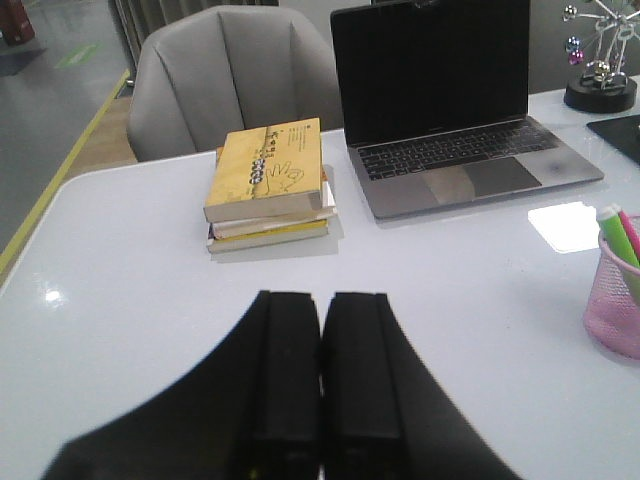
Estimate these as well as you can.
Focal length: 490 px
Determine the distance from the point at (249,334) to the point at (514,430). [cm] 36.3
Is the point at (52,304) nearer the camera than the point at (373,128), or is it the reverse? point at (52,304)
Need depth of the point at (514,430) from the camera. [cm] 38.5
Distance of the point at (362,437) from the lens in cm? 7.1
The point at (249,334) or the point at (249,195), farther from camera? point at (249,195)
camera to the point at (280,260) distance pls
[cm] 59.3
Could you tell me how far apart the point at (373,128) and the point at (280,260) really are in cm? 30.4
